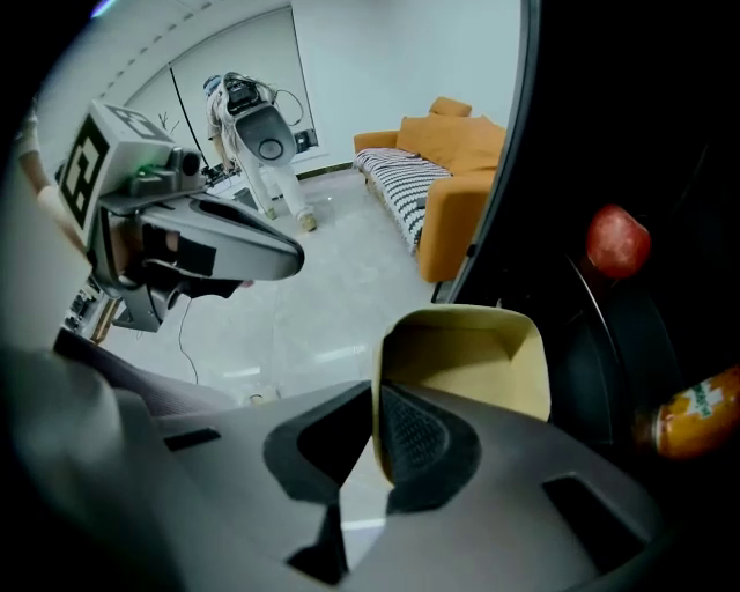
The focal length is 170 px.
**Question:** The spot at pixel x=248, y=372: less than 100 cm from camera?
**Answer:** yes

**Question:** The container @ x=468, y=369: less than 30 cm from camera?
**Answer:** yes

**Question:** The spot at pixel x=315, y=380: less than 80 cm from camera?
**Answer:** yes

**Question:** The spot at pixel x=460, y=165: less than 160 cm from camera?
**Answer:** yes

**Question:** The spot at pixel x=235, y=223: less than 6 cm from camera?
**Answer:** no

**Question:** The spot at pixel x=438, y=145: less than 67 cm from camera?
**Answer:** no

